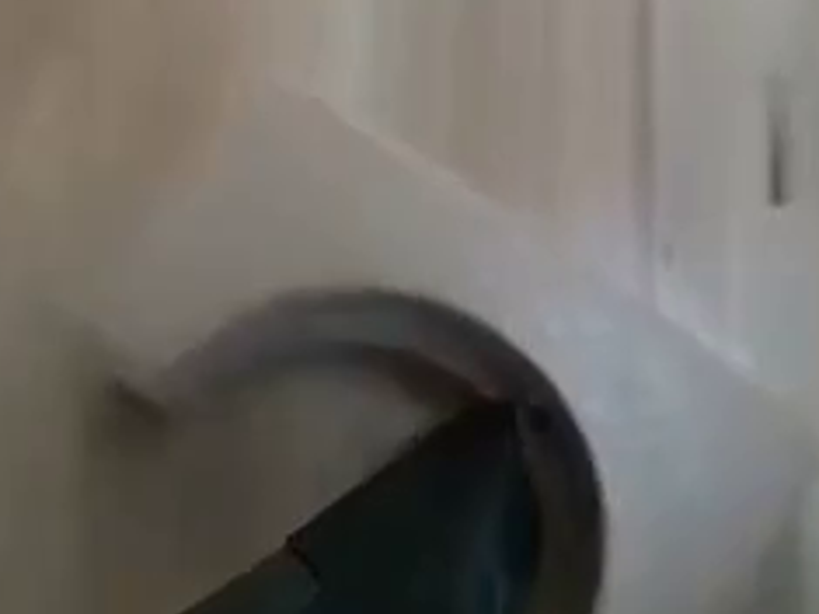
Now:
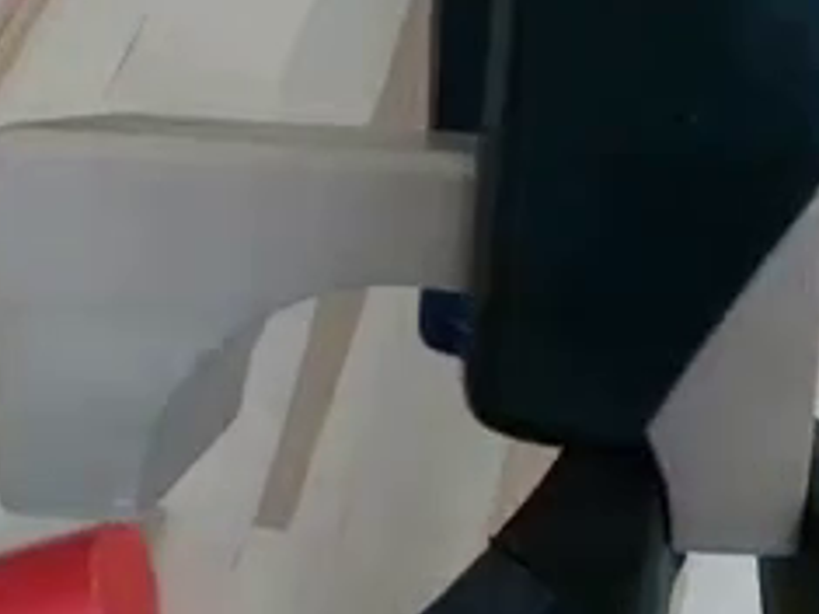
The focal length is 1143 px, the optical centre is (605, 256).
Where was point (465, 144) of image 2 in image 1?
moved
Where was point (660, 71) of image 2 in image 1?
moved
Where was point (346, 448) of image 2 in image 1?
out of view
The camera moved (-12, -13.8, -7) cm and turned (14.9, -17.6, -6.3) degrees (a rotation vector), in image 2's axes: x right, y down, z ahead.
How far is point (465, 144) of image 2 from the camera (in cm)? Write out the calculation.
Same point in image 1: it moved, so can't triangulate
Depth: about 8.7 cm
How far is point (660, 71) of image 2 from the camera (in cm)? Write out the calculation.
Same point in image 1: it moved, so can't triangulate
Depth: about 7.2 cm
